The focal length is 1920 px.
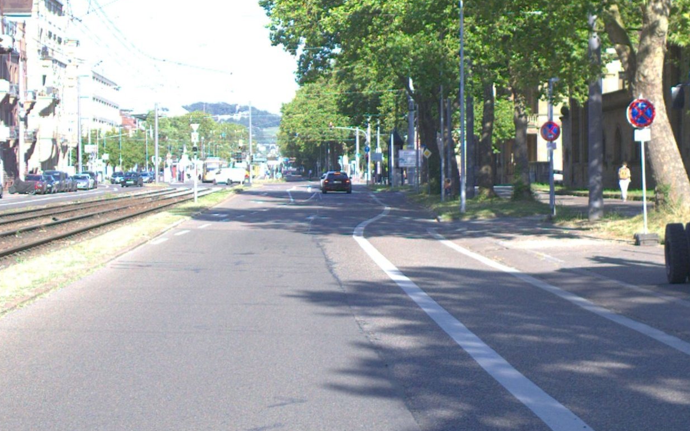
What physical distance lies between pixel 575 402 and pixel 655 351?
14.9 feet

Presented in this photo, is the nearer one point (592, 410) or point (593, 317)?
point (592, 410)

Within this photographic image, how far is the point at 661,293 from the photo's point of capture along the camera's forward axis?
24.4 meters

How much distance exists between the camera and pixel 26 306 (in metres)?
19.9

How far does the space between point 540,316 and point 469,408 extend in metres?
8.73

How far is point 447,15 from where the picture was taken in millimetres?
69472

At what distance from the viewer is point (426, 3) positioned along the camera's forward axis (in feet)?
231

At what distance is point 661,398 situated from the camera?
1353 centimetres

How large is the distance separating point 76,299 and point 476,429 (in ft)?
35.8

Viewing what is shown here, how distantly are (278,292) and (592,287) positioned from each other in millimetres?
5045

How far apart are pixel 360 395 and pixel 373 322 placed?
636 cm

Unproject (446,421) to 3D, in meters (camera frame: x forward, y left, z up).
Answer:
(11.79, -0.62, -1.25)

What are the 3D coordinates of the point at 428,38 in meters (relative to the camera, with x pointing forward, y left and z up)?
(69.49, -3.01, 6.34)

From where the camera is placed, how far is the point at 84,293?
2259 cm

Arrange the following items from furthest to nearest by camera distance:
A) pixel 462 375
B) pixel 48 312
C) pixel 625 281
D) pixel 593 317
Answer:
1. pixel 625 281
2. pixel 593 317
3. pixel 48 312
4. pixel 462 375

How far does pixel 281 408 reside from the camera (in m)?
12.3

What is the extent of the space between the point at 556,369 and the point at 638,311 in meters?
7.11

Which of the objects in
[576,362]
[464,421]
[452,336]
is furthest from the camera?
[452,336]

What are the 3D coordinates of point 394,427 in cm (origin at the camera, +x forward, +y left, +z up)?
(1150, -30, -126)

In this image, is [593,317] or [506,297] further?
[506,297]

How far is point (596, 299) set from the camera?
2426cm

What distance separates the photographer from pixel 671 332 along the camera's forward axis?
19479 mm

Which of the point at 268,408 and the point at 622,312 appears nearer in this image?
the point at 268,408
